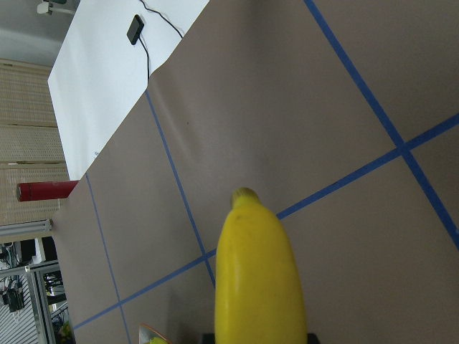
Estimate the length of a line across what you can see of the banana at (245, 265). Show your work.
True size: about 3.1 cm
Edge pixels: (216, 265), (295, 265)
Apparent size = 295 - 216 = 79 px
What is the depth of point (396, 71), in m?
0.38
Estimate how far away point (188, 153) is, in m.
0.65
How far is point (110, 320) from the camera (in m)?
0.93
